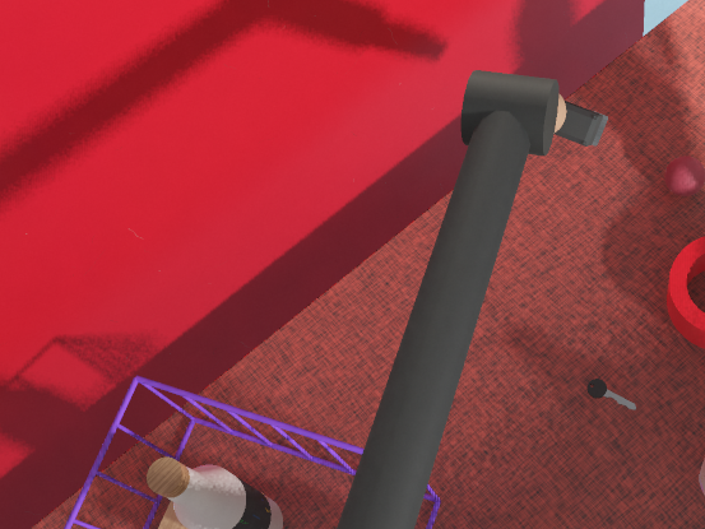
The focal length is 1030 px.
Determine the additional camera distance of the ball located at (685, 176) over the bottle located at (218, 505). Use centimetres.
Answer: 14.9 cm
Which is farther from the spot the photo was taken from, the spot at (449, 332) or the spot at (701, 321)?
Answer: The spot at (701, 321)
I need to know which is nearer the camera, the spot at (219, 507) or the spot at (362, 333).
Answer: The spot at (219, 507)
